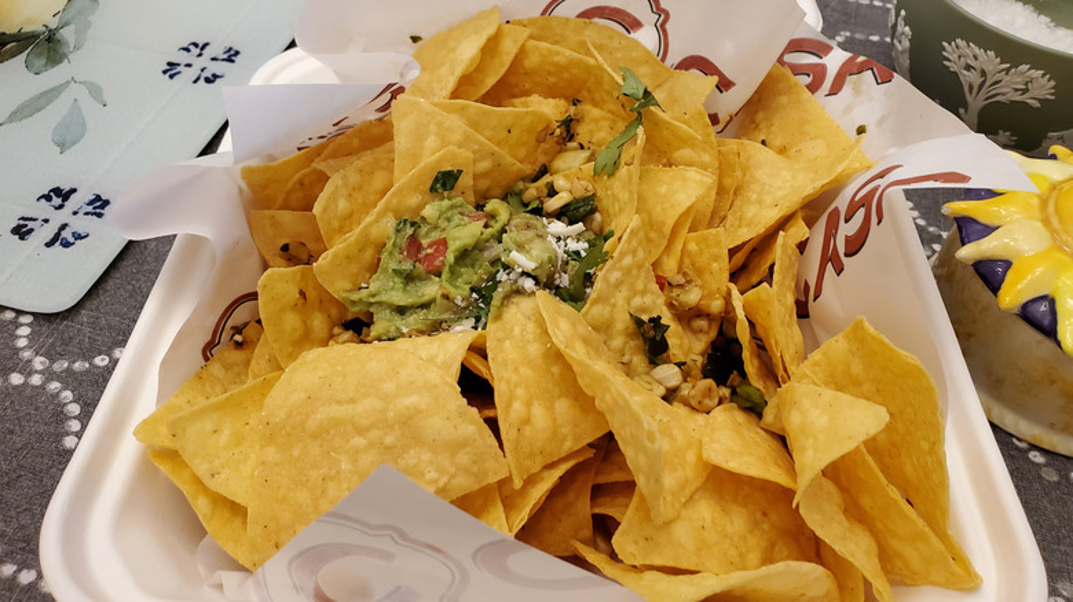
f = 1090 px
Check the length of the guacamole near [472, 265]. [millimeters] ~77 mm
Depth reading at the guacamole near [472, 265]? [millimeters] ~312 mm
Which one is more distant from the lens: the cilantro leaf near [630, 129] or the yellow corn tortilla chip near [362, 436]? The cilantro leaf
